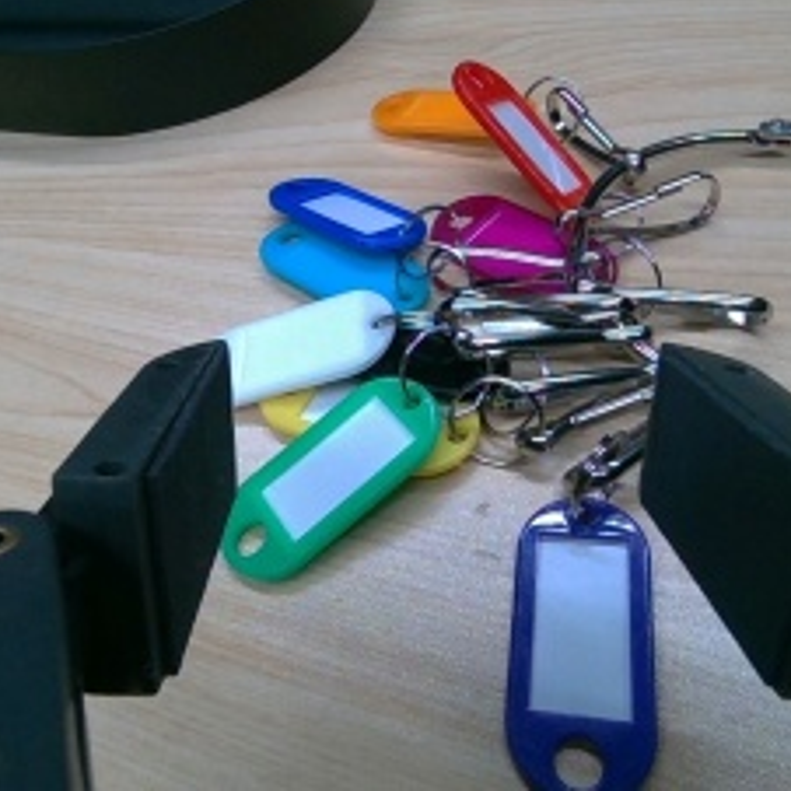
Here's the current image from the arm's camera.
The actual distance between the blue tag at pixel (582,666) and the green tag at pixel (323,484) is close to 5.3 centimeters.
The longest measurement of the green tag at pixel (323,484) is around 4.8 centimeters.
